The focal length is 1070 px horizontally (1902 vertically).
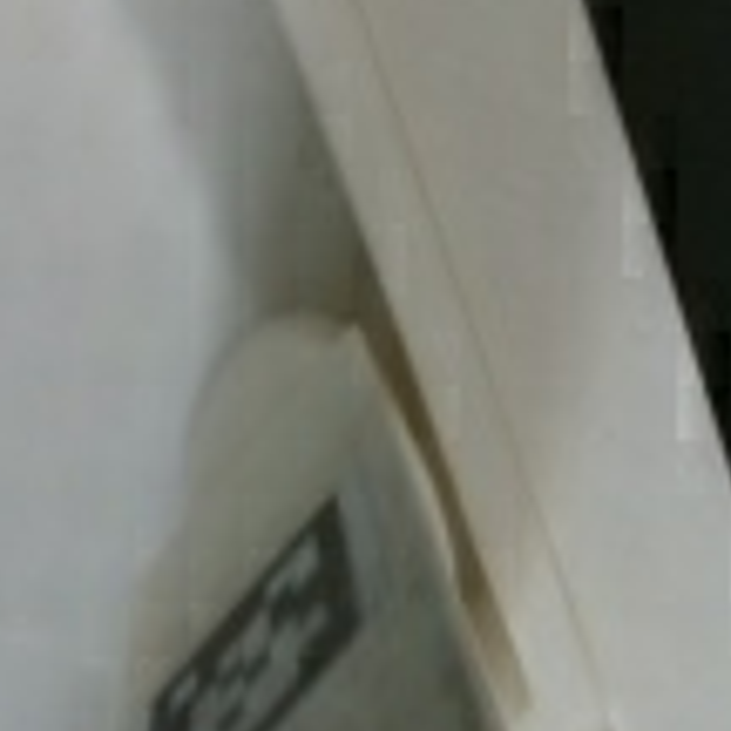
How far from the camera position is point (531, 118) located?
11.9 cm

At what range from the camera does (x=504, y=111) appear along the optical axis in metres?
0.119

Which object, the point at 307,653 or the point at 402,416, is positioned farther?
the point at 402,416

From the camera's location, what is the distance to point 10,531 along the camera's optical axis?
0.467 ft

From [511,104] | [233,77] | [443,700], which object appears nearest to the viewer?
[443,700]

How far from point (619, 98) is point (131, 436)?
0.233ft

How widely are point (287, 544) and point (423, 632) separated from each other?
0.096 feet

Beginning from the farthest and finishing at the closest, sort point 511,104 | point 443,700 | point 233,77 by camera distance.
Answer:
point 233,77
point 511,104
point 443,700

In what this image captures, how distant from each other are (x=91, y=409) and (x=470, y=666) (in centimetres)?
8.8

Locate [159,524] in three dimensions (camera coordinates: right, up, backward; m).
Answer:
(-0.028, -0.012, -0.145)

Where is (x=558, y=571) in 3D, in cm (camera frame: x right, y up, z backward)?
(2.2, -1.4, -12.5)

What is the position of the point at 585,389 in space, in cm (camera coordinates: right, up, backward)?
(2.5, -0.2, -12.3)

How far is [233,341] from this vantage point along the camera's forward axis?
5.64 inches

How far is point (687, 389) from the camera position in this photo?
0.125 meters

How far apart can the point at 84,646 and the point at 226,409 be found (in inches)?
1.17

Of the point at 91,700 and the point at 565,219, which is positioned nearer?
the point at 565,219

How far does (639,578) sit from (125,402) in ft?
0.221

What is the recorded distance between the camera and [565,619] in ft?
0.414

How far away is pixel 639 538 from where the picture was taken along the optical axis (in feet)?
0.414

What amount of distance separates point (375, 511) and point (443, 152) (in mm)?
39

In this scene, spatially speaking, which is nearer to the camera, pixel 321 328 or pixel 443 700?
pixel 443 700

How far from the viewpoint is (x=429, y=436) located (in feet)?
0.410

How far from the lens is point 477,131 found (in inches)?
4.66
